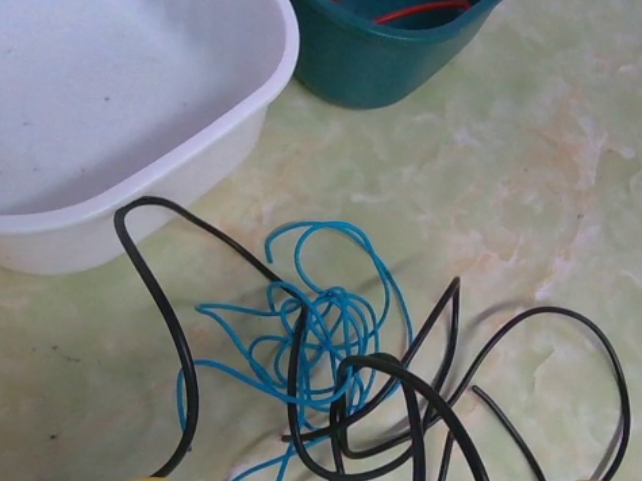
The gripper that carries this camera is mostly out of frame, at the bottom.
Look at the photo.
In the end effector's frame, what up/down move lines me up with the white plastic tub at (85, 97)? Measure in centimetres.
up by 3.8 cm

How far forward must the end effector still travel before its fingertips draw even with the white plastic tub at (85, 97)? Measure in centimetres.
19.2 cm

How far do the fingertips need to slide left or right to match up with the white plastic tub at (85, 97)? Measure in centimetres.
left by 13.5 cm

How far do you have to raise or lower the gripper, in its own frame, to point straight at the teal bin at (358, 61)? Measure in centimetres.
up by 5.2 cm

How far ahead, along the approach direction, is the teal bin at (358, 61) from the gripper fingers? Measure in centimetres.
20.3 cm

